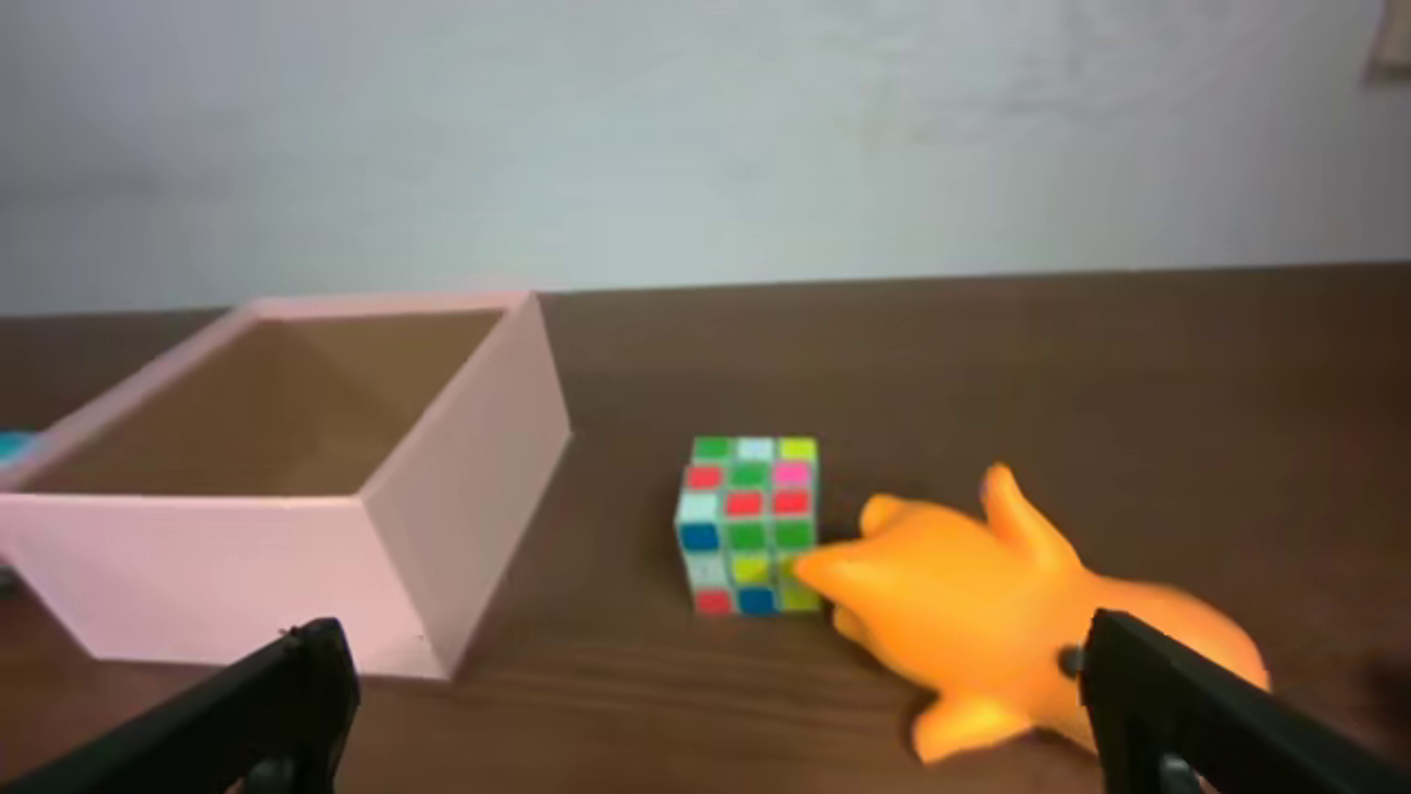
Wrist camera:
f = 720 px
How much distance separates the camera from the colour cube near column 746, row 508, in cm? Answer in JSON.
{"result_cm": 29.6}
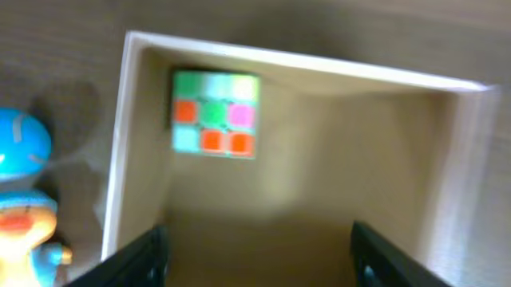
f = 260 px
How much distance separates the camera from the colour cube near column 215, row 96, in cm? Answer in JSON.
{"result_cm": 18.0}
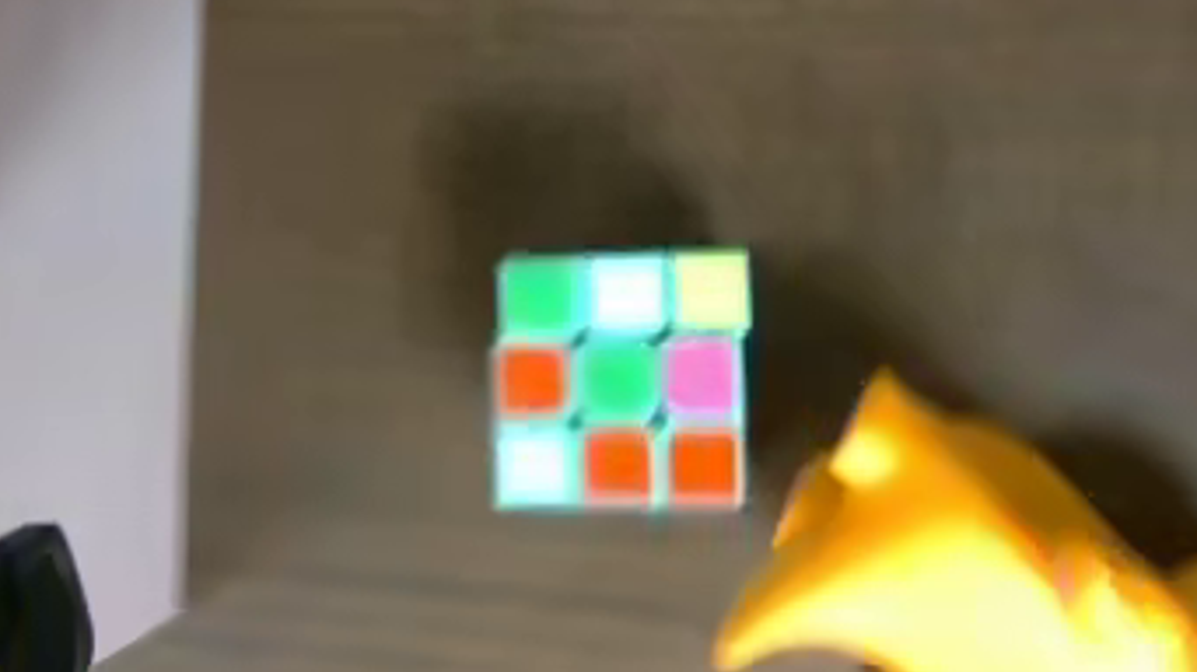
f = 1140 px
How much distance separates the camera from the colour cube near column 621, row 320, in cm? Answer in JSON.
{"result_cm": 25.1}
